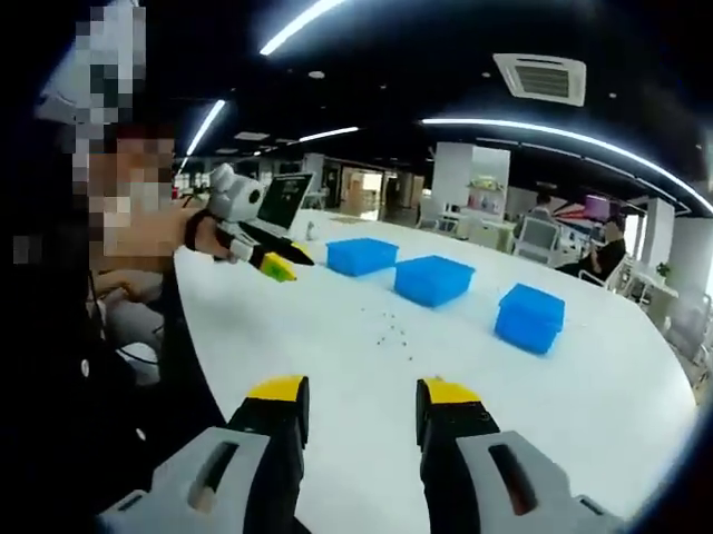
Say the depth of the point at (515, 405). Answer in millimeters. Leave out the unit. -> 192
Say the depth of the point at (224, 295). Answer in millimeters. Leave out the unit. -> 381
Say the depth of the point at (446, 406). Answer in millimeters. Leave out the unit. -> 76
Say the depth of the point at (526, 297). Answer in millimeters. Leave out the unit. -> 403
